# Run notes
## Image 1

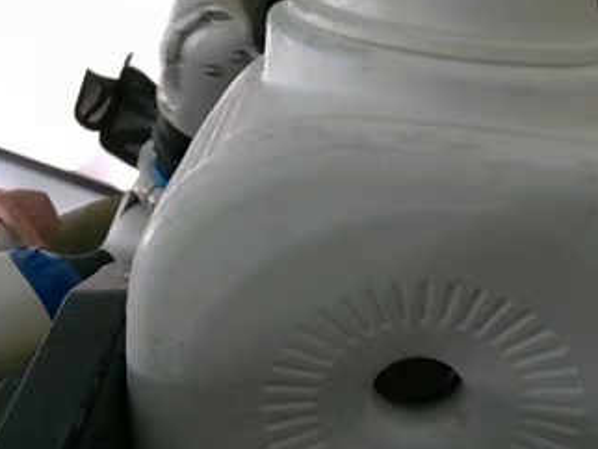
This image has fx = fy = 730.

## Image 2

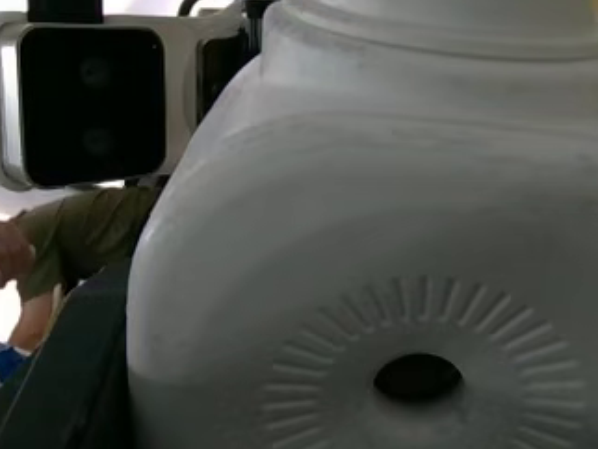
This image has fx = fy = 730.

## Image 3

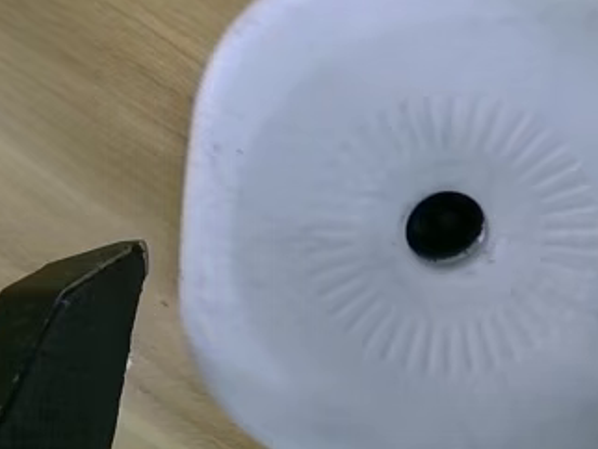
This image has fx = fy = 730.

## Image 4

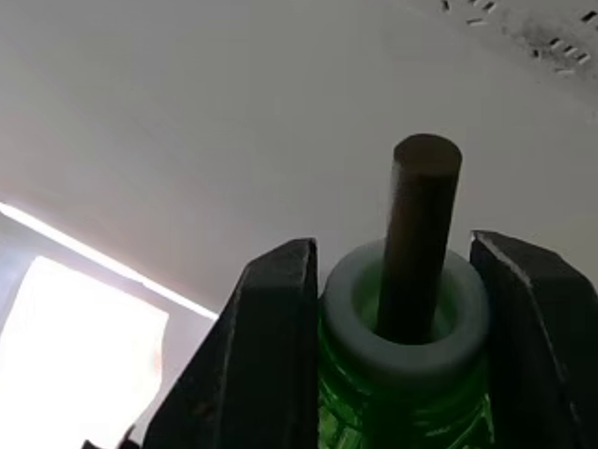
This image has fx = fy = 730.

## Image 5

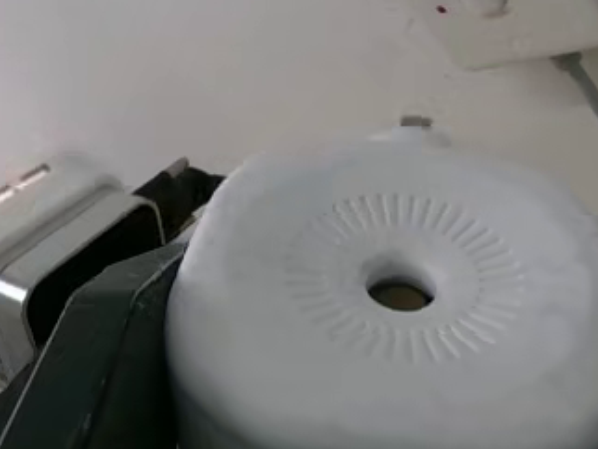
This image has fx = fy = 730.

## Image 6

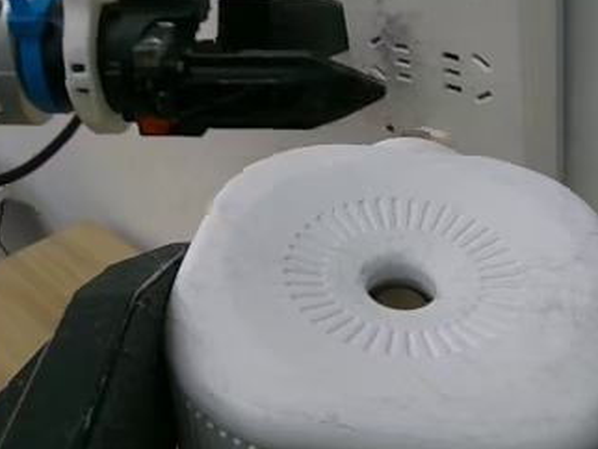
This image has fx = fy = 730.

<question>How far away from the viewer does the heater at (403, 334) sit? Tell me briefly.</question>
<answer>It's roughly 3.2 inches from the lens.</answer>
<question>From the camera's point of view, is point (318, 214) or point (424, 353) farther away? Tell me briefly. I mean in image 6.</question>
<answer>Point (318, 214), I'd say.</answer>
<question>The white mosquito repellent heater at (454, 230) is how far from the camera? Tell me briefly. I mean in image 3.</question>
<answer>Depth: 3.1 inches.</answer>
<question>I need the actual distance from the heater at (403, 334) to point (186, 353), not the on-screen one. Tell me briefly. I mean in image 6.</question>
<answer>About 0.9 inches, straight-line.</answer>
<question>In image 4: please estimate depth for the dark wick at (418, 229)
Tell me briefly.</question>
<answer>It's about 3.1 inches away.</answer>
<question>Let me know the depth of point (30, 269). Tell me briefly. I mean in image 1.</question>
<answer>13.3 inches from the camera.</answer>
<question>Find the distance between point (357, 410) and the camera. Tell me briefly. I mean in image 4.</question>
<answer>Maybe 3.4 inches.</answer>
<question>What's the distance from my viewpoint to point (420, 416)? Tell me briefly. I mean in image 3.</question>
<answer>About 3.2 inches.</answer>
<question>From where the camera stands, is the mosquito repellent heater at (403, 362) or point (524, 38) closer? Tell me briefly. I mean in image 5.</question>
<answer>The mosquito repellent heater at (403, 362) sits closer.</answer>
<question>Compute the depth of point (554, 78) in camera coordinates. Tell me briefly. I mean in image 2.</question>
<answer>Around 2.4 inches.</answer>
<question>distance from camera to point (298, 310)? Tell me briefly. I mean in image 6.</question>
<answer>Roughly 3.3 inches.</answer>
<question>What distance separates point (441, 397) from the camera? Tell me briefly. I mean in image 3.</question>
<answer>Depth: 3.2 inches.</answer>
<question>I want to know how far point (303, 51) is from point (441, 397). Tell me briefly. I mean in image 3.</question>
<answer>They're about 1.6 inches apart.</answer>
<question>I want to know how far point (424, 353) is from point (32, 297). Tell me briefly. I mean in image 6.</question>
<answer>~24.7 inches</answer>
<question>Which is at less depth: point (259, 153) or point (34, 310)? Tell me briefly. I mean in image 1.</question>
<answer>Point (259, 153), by the look of it.</answer>
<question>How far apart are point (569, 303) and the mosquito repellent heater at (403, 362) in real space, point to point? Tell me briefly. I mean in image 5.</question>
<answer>Estimated: 0.8 inches.</answer>
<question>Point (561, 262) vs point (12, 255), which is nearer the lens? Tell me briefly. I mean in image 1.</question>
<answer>Point (561, 262) is nearer the lens.</answer>
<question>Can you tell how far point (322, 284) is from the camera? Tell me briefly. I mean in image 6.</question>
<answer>It's about 3.4 inches away.</answer>
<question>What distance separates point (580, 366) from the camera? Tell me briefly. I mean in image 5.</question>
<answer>Looks like 3.0 inches.</answer>
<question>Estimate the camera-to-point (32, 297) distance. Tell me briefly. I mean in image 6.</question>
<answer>25.7 inches from the camera.</answer>
